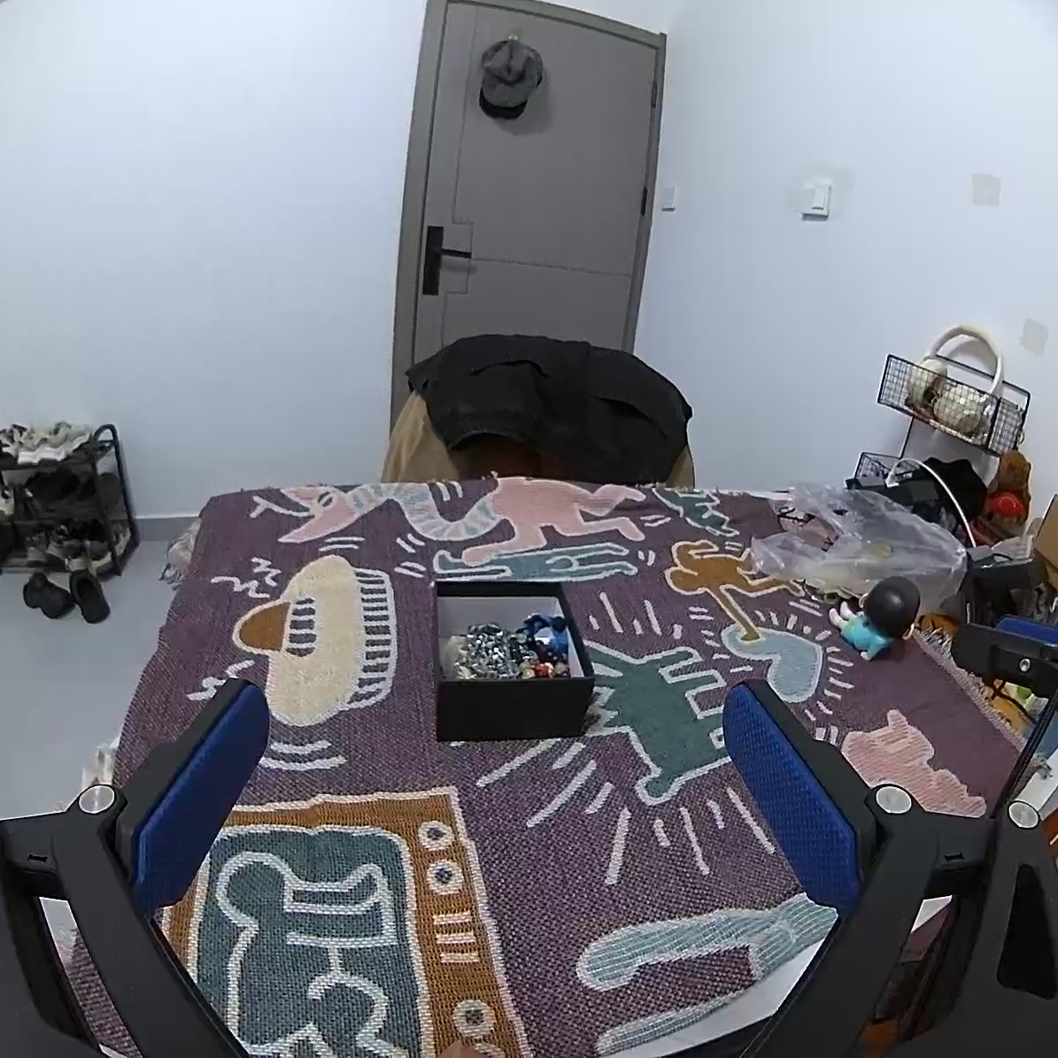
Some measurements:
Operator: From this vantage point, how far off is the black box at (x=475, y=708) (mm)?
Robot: 340 millimeters
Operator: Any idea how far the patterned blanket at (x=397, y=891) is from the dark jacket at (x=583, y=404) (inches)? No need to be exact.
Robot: 31 inches
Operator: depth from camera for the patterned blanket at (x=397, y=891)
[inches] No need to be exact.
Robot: 10 inches
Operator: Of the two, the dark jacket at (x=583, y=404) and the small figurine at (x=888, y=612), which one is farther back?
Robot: The dark jacket
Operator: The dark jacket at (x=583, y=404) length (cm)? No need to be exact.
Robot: 49 centimeters
